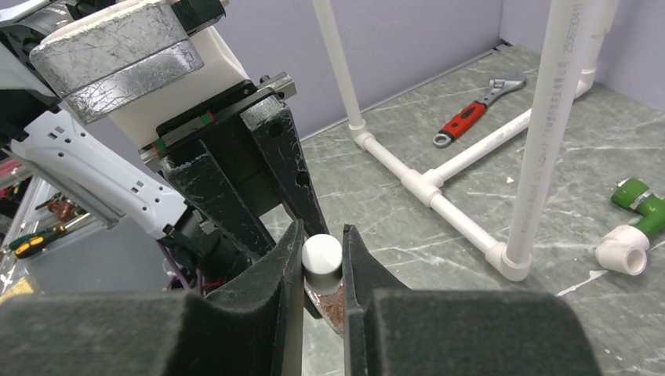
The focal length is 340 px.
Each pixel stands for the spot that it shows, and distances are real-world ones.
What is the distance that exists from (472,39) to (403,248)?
0.583 m

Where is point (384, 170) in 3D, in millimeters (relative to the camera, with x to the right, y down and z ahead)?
(86, -30, 636)

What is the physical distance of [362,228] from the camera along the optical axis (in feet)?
1.846

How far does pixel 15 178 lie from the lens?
1.029m

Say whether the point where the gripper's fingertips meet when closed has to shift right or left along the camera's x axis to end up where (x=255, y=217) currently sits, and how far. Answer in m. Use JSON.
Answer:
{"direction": "left", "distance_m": 0.038}

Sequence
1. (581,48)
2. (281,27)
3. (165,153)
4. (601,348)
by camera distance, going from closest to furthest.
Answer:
(165,153) < (581,48) < (601,348) < (281,27)

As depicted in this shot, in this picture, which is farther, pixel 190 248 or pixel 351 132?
pixel 351 132

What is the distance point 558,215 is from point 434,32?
1.629 ft

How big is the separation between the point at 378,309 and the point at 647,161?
647 millimetres

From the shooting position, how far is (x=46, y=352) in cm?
3.1

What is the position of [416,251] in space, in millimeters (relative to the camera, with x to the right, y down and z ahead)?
(117, 96, 508)

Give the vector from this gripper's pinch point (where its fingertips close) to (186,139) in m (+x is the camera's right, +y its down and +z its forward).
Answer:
(-0.062, -0.039, 0.001)

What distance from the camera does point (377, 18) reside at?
2.305 feet

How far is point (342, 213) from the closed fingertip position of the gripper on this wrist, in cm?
44.7

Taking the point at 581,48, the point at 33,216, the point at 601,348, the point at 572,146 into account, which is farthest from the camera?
the point at 33,216

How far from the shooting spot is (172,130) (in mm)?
155

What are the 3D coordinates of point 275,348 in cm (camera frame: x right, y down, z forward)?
(-1.3, 3.3, 6.9)

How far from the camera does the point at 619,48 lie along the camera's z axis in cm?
56.8

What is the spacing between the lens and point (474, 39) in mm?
817

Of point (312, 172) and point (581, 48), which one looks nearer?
point (581, 48)

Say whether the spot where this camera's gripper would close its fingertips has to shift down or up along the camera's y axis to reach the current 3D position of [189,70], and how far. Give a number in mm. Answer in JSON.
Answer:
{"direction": "up", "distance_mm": 56}

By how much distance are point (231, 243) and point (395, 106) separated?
0.448 metres

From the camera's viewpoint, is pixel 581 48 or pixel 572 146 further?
pixel 572 146

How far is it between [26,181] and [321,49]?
1.024 meters

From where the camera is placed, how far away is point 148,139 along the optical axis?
0.155m

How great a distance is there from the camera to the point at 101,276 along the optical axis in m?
0.659

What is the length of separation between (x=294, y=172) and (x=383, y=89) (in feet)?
2.271
